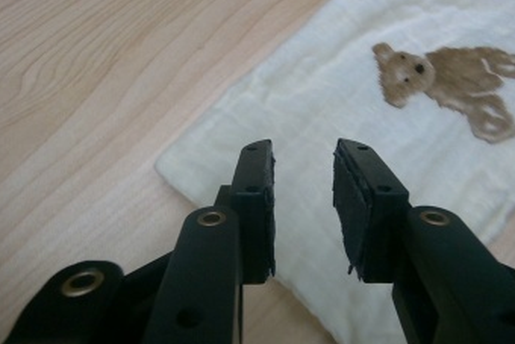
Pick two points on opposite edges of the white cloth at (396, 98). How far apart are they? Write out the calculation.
Physical span ≈ 14.6 cm
Endpoints: (312, 18), (512, 210)
Apparent span = √((512 - 312)² + (210 - 18)²) = 277 px
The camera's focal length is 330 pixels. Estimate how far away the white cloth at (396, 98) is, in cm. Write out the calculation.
Distance from the camera = focal length · physical span / apparent span = 330 · 14.6 / 277 = 17.4 cm
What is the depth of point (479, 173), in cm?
16.1
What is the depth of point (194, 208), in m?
0.15
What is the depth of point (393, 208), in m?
0.08
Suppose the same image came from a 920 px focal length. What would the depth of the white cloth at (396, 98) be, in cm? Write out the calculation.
Distance from the camera = focal length · physical span / apparent span = 920 · 14.6 / 277 = 48.5 cm
